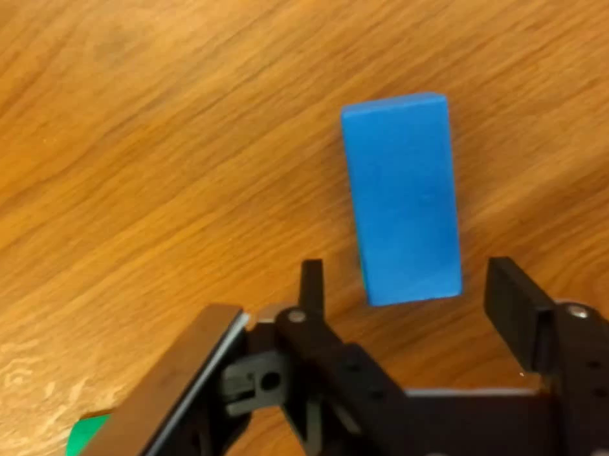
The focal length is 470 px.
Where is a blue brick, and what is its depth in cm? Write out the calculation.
Pixel: (406, 200)
Edges: (391, 97), (419, 301)
Size in the image = sqrt((419 - 391)**2 + (301 - 97)**2) = 206 px
Physical size ~ 6.8 cm
Distance = focal length * physical size / size in the image = 470 * 6.8 / 206 = 15.5 cm
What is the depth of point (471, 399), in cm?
9.2
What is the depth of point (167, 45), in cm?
16.4
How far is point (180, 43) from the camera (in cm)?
16.4
